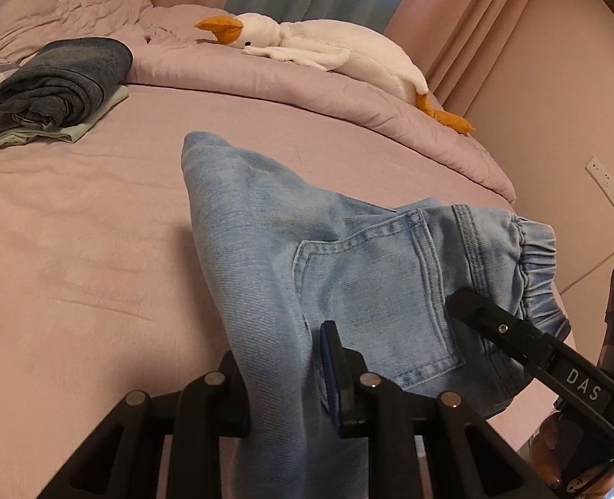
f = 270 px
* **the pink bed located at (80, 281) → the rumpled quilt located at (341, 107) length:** 55.5 cm
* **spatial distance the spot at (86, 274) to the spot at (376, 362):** 23.0 cm
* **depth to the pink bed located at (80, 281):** 16.1 cm
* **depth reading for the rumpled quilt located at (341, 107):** 51.8 cm
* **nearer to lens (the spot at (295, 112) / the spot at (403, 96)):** The spot at (295, 112)
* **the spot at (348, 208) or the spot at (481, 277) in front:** The spot at (481, 277)
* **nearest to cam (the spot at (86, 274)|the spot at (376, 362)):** The spot at (376, 362)
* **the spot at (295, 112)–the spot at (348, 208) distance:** 40.6 cm
